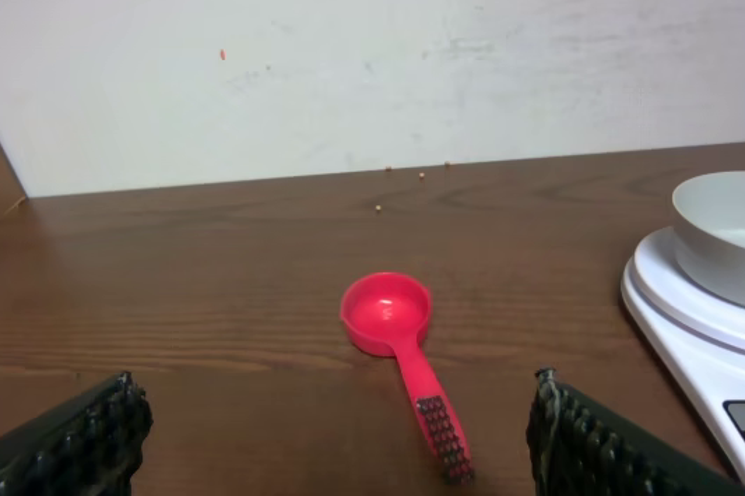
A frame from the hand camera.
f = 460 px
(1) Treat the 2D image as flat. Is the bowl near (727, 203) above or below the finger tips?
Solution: above
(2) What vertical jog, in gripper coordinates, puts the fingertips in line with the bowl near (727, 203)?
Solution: 44 mm down
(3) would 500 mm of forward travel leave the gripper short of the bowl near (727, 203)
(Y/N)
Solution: N
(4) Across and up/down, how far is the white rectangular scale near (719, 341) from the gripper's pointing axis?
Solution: 224 mm right / 96 mm down
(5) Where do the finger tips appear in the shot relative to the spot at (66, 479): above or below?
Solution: above
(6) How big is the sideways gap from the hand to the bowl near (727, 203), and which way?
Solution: 279 mm right
